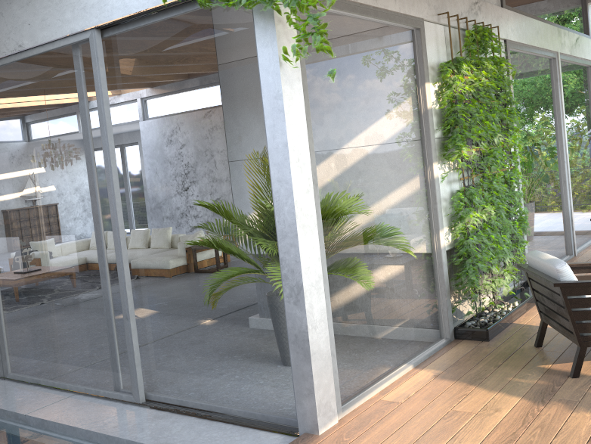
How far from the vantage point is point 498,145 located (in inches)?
247

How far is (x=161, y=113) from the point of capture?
4.56 metres

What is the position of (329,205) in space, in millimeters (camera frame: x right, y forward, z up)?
(214, 4259, 107)

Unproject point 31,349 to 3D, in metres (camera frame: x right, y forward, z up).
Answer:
(-2.24, 5.75, -1.07)

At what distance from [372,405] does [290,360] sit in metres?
0.65

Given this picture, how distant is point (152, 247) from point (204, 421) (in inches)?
49.1

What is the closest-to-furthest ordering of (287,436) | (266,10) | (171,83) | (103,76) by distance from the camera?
(266,10) → (287,436) → (171,83) → (103,76)

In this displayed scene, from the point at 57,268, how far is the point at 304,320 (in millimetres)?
2416

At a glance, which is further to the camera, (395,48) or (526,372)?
(395,48)

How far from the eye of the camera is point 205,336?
4593 mm

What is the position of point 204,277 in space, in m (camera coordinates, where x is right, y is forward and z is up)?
(-0.61, 4.53, -0.37)

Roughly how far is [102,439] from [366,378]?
180cm

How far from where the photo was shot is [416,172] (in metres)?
5.26

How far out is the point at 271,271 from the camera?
13.7 ft

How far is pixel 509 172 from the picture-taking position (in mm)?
6409

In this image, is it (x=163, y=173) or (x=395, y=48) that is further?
(x=395, y=48)

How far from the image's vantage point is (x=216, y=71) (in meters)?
4.22

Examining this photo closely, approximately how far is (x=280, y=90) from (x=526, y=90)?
4.68 m

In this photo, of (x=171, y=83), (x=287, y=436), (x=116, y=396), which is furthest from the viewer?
(x=116, y=396)

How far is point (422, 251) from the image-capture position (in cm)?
529

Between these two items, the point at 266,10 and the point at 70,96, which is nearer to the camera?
the point at 266,10

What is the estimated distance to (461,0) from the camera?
5.99 m

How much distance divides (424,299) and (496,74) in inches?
95.2
